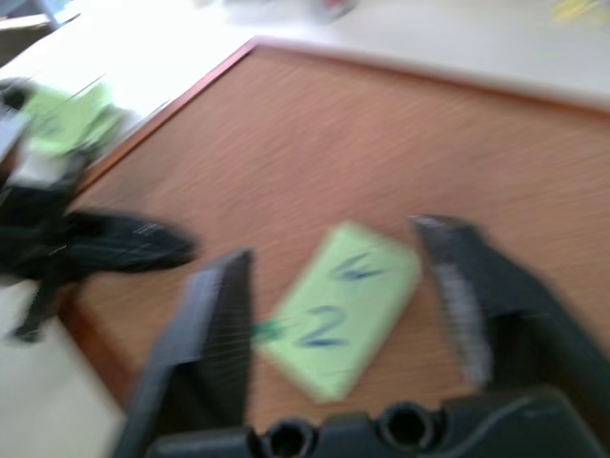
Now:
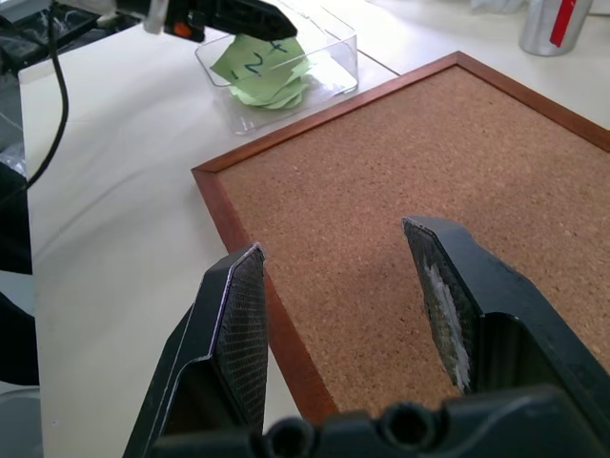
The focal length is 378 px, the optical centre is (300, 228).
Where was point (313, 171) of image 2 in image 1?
[136, 194]
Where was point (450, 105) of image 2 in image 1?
[258, 84]
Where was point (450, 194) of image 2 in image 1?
[271, 166]
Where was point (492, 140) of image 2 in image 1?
[301, 103]
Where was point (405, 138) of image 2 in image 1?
[221, 129]
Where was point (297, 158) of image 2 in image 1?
[119, 187]
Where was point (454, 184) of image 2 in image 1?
[273, 155]
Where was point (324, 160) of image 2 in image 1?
[146, 179]
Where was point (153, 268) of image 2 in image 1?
out of view
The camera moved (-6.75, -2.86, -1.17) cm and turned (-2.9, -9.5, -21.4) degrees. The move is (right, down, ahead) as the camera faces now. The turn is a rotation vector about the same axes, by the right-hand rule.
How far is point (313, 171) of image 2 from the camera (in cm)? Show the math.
Match in image 1: (136, 194)
Lens distortion: small
Without the rotation = (136, 194) rotated by (2.9, 9.5, 21.4) degrees = (229, 133)
Parallax in x = 229 - 313 = -84 px
Pixels from centre = 229 - 300 = -71 px
Depth = (focal length * move right - pixels from centre * move ahead) / parallax = (378 * (-6.75) - (-71) * (-1.17)) / (-84) = (-2551.5 - 83.07) / (-84) = -2634.57 / (-84) = 31.4 cm
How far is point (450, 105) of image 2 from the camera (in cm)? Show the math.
Match in image 1: (258, 84)
Lens distortion: small
Without the rotation = (258, 84) rotated by (2.9, 9.5, 21.4) degrees = (380, 67)
Parallax in x = 380 - 450 = -70 px
Pixels from centre = 380 - 300 = 80 px
Depth = (focal length * move right - pixels from centre * move ahead) / parallax = (378 * (-6.75) - 80 * (-1.17)) / (-70) = (-2551.5 - (-93.6)) / (-70) = -2457.9 / (-70) = 35.1 cm
